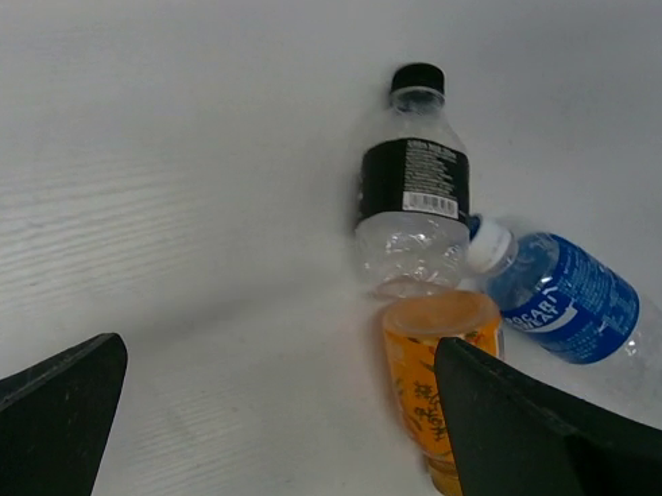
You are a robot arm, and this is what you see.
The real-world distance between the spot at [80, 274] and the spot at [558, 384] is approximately 320 mm.
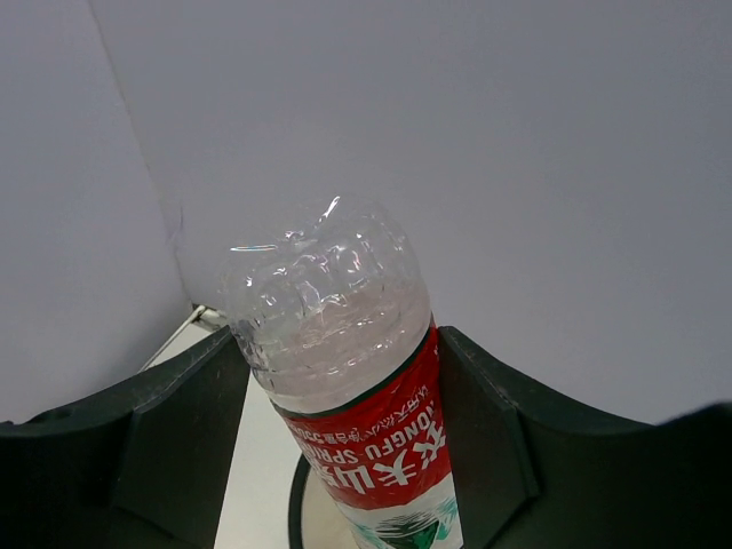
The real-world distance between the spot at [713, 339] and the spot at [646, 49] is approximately 250 mm.
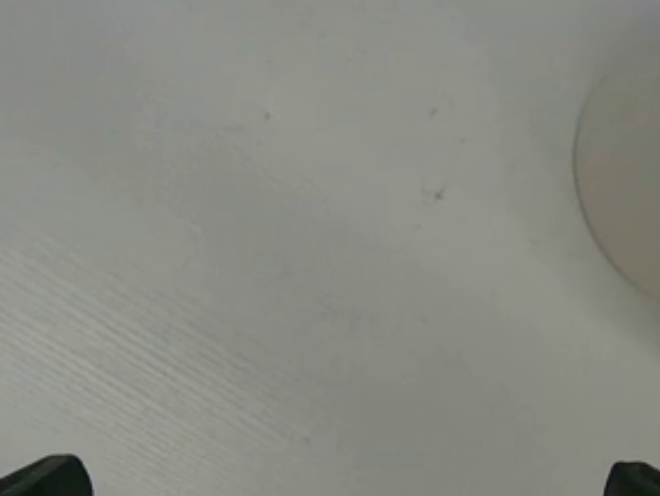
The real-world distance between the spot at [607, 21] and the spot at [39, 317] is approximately 348 mm.
